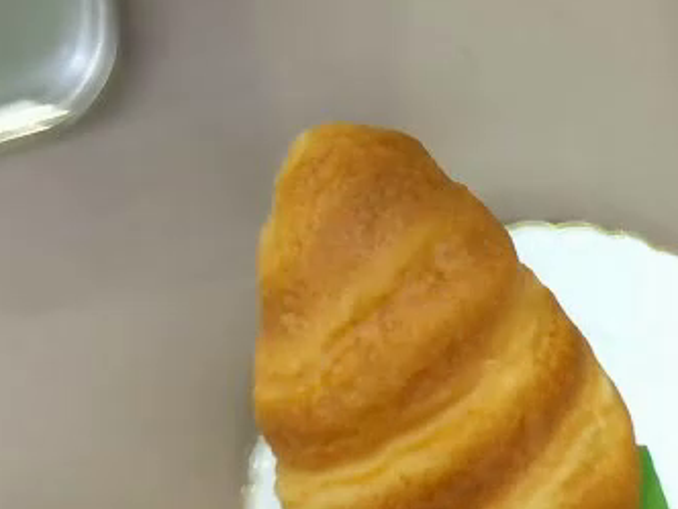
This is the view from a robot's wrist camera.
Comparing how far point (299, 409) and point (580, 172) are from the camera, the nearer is point (299, 409).
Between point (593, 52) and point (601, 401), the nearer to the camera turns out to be point (601, 401).
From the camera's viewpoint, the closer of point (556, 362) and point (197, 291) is point (556, 362).
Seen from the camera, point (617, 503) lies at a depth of 10.3 cm.
